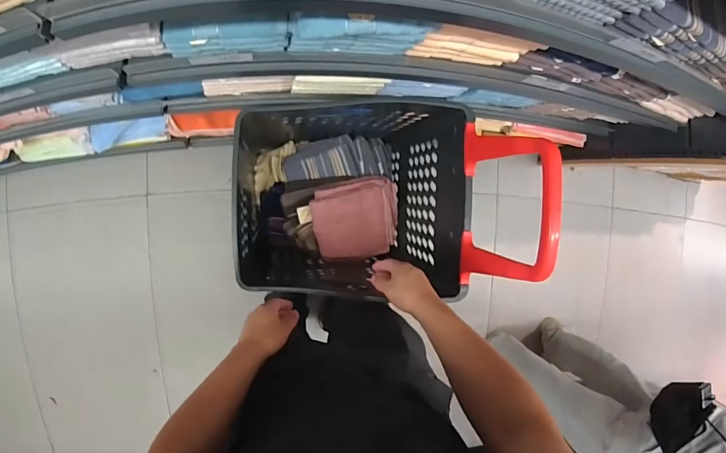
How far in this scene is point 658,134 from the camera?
96.0 cm

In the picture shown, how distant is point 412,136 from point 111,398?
4.840 ft

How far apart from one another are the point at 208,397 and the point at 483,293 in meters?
1.357

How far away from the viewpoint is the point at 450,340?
1.643 ft

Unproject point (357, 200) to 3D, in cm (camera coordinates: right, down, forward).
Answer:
(-1.2, -6.4, 101.7)

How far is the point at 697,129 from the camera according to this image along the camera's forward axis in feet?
2.644

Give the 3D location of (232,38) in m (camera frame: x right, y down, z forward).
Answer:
(-0.188, -0.286, 0.554)

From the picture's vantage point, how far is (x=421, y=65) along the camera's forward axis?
716mm

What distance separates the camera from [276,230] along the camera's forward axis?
44.91 inches

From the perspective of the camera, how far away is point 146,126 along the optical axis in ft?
3.436

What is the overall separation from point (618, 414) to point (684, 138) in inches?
29.48

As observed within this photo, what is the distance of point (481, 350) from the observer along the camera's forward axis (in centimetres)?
46.8

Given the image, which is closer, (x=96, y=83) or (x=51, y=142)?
(x=96, y=83)

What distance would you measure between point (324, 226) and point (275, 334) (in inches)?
19.50

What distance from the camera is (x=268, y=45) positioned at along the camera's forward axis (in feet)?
1.961

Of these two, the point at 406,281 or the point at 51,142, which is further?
the point at 51,142

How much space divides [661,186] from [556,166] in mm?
1916

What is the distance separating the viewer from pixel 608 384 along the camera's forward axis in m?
1.124

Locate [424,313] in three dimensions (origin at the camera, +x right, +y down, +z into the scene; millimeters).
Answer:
(84, 116, 553)

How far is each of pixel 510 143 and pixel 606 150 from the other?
2.596 ft
